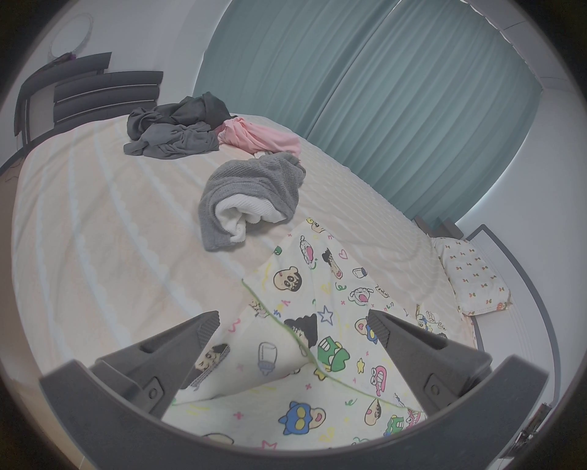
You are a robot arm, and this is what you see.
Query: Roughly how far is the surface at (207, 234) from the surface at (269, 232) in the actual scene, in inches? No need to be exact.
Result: 4 in
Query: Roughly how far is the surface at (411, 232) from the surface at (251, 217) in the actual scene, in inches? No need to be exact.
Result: 38 in
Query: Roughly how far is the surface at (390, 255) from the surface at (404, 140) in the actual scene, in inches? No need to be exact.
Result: 48 in
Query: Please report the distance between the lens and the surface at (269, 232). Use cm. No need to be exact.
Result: 29 cm
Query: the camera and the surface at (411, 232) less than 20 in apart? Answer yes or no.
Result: no
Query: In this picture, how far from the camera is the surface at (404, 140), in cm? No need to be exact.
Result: 104 cm
